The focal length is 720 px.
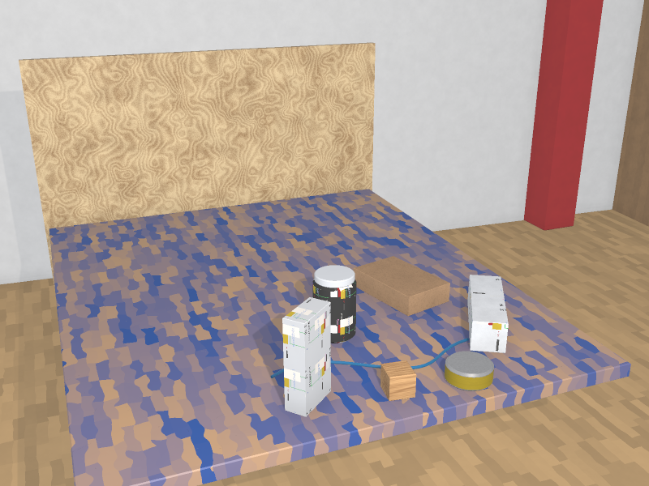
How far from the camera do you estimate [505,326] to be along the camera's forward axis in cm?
134.6

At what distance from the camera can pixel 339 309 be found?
1372mm

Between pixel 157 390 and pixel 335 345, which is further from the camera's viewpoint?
pixel 335 345

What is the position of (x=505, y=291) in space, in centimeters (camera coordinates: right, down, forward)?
(40.8, 10.9, 162.0)

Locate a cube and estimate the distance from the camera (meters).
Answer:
[397,380], 1.208 meters

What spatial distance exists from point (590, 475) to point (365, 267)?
109.4 centimetres

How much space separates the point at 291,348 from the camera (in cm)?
114.5

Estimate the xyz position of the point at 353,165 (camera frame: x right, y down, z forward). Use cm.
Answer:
(9.2, -24.6, 228.6)

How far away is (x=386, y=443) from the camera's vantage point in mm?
2307

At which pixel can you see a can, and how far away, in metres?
(469, 371), 1.243 metres

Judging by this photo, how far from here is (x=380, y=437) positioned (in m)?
1.169

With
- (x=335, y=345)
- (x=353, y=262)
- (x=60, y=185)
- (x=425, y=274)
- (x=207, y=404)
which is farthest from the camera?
(x=60, y=185)

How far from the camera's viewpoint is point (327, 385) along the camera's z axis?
1.232 meters

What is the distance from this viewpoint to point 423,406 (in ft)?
3.961

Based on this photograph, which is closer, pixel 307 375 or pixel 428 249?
pixel 307 375

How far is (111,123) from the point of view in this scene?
6.464 feet

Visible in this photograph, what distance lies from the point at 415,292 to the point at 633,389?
4.864 ft

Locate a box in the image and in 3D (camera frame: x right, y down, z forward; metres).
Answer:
[487,314], at (0.311, 0.137, 1.377)

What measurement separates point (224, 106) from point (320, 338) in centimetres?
108.7

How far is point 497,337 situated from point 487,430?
1.123 m
